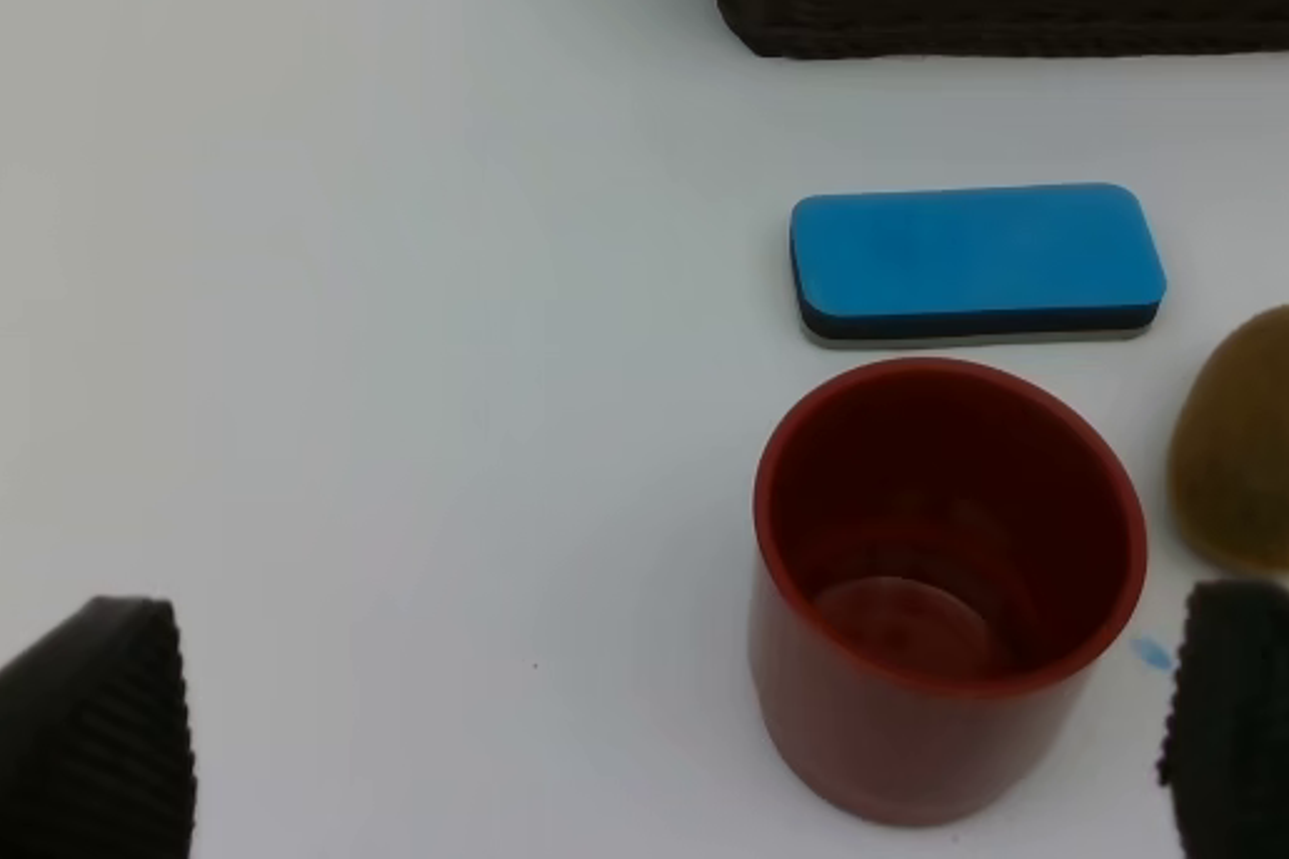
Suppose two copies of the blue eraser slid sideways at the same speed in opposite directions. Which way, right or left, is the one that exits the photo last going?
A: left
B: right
A

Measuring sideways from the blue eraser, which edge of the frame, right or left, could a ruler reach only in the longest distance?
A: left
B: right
A

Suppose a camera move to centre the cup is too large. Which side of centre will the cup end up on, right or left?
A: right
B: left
B

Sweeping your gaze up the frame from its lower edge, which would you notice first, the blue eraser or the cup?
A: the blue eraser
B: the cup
B

